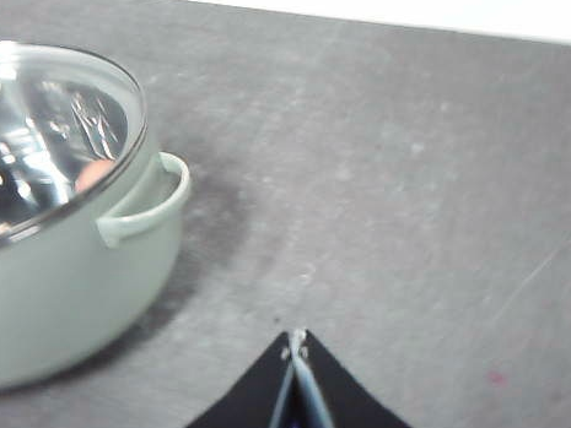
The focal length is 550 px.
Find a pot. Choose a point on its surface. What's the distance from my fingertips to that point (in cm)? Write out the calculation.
Where the fingertips would meet: at (295, 345), depth ≈ 13.4 cm
Pot: at (41, 266), depth ≈ 30.8 cm
Forward = object depth − fingertip depth = 30.8 − 13.4 = 17.4 cm
Right of the fingertips ≈ -14.1 cm
Down from the fingertips ≈ -1.0 cm
Distance = √(forward² + right² + down²) = √(17.4² + (-14.1)² + (-1.0)²) = 22.4 cm
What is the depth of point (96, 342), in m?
0.369
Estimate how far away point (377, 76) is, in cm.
66.2
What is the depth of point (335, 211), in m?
0.498
